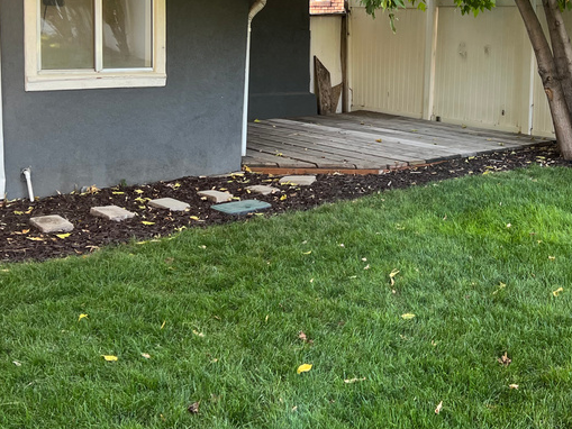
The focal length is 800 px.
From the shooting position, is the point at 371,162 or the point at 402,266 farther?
the point at 371,162

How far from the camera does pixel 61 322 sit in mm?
4238

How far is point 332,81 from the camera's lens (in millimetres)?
13299

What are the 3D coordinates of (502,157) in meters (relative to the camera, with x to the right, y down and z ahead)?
(2.40, -0.62, 8.68)

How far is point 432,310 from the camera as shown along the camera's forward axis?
4.21 metres

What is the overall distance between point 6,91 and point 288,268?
3297 mm

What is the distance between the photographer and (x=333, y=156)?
8.75 m

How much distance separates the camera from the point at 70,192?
24.2 feet

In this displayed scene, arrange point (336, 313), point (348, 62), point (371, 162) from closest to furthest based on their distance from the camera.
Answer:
point (336, 313), point (371, 162), point (348, 62)

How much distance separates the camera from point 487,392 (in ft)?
10.8

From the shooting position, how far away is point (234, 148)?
8273 millimetres

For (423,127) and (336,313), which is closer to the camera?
(336,313)

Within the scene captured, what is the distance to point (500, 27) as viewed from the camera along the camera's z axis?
10.4m

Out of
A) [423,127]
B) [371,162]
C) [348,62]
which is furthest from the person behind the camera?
[348,62]

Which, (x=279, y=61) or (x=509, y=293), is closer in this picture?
(x=509, y=293)

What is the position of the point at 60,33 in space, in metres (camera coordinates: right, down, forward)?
(-1.96, -1.59, 7.14)

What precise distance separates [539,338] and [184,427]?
1.69 m

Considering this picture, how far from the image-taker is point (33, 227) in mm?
6281

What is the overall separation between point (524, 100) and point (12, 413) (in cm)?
840

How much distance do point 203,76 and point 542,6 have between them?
428 cm

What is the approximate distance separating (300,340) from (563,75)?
569 cm

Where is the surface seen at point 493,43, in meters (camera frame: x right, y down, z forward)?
(2.82, -2.32, 10.55)

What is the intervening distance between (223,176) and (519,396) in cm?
521
